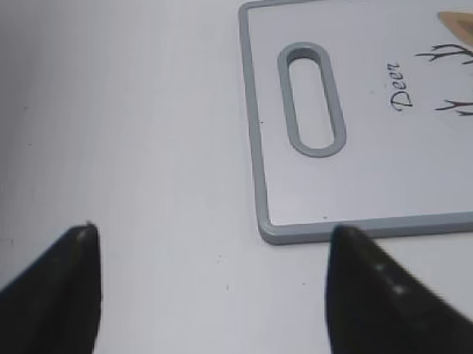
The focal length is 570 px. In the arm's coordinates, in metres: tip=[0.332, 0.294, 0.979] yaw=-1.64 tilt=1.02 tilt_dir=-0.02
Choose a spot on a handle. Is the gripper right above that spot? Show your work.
Handle: at (303, 50)
Going straight down, the gripper lands: below the image
Offset right in the image: about 0.060 m
Offset up in the image: about 0.265 m
Image right, in the arm's axes = (cos(yaw), sin(yaw)) = (cos(-1.64), sin(-1.64)) = (-0.069, -0.998)
Image up, in the arm's axes = (-sin(yaw), cos(yaw)) = (0.998, -0.069)
Move = offset right * image right + offset up * image up = 0.060 * (-0.069, -0.998) + 0.265 * (0.998, -0.069) = (0.260, -0.078) m
Target = tip + move = (0.332, 0.294) + (0.260, -0.078) = (0.592, 0.216) m
Distance to move = sqrt(0.260^2 + (-0.078)^2) = 0.271 m
Lined up (within 0.02 m)? 0.271 >= 0.02, so no
